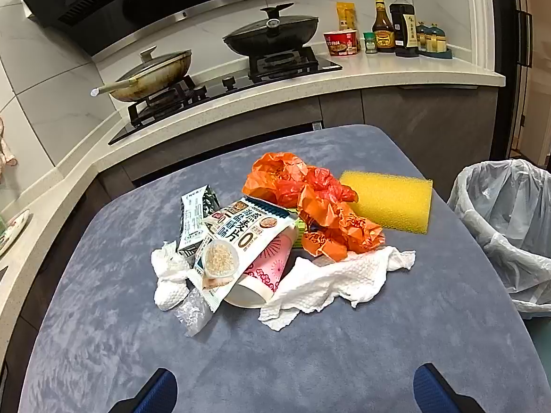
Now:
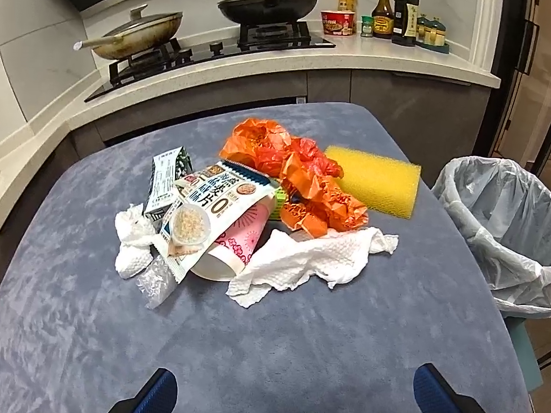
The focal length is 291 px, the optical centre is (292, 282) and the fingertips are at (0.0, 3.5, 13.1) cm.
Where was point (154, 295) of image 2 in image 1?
[192, 324]
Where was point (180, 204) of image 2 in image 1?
[210, 241]
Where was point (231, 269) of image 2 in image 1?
[261, 297]
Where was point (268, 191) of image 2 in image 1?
[289, 222]
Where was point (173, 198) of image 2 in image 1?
[203, 235]
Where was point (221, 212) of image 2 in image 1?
[248, 246]
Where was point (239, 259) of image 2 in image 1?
[268, 287]
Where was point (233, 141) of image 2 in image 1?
[254, 177]
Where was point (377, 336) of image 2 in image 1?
[400, 348]
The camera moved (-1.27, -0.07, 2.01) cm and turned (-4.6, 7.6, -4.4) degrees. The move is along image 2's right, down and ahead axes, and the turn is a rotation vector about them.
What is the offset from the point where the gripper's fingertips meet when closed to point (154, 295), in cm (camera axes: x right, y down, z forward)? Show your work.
In image 1: (192, 324)
Lens distortion: too large to triangulate
Depth: about 22.9 cm
Right of the camera: about -11.8 cm
Down from the camera: about 1.1 cm
From the fingertips = (right, down, depth) - fingertips = (-11.8, 1.1, 22.9) - (0.0, 3.5, 13.1) = (-11.8, -2.4, 9.8) cm
Between the fingers? no
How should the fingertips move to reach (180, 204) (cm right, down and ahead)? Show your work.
In image 1: (210, 241)
Lens distortion: too large to triangulate
Depth: about 25.2 cm
Right of the camera: about -10.5 cm
Down from the camera: about -7.3 cm
From the fingertips = (right, down, depth) - fingertips = (-10.5, -7.3, 25.2) - (0.0, 3.5, 13.1) = (-10.5, -10.8, 12.1) cm
Between the fingers? no
